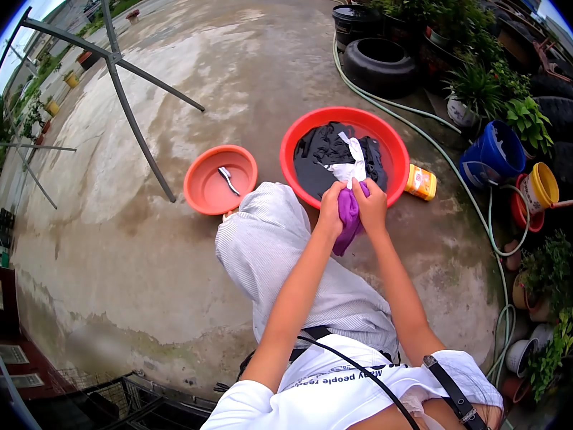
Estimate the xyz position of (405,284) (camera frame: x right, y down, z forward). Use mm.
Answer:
(217, 126, 345)

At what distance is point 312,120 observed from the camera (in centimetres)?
98.7

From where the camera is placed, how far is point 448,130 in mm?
1056

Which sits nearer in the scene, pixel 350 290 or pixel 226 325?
pixel 350 290

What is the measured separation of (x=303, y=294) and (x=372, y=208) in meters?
0.20

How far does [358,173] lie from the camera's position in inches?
37.66

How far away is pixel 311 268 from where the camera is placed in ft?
1.28

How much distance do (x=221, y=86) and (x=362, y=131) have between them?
1083 mm

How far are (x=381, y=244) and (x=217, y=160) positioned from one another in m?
0.94

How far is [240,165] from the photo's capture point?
42.16 inches

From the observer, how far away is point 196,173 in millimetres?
1032

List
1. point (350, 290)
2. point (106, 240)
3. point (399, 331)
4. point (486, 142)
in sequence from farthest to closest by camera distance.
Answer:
point (106, 240), point (486, 142), point (350, 290), point (399, 331)

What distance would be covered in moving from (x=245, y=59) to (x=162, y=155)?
107.3 centimetres

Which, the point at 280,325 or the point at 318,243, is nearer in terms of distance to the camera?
the point at 280,325

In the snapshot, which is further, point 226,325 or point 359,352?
point 226,325

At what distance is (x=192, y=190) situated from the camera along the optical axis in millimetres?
1011

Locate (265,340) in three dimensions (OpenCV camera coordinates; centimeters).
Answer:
(-3.5, 21.0, 32.4)

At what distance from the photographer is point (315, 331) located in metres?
0.40

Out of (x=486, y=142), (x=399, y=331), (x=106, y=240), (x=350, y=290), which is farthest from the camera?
(x=106, y=240)

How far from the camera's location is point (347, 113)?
1.00 m

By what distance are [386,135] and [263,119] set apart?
0.72m

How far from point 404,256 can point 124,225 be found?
158.5cm

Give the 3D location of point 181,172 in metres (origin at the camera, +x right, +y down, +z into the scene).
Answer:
(-0.612, -0.247, 1.164)
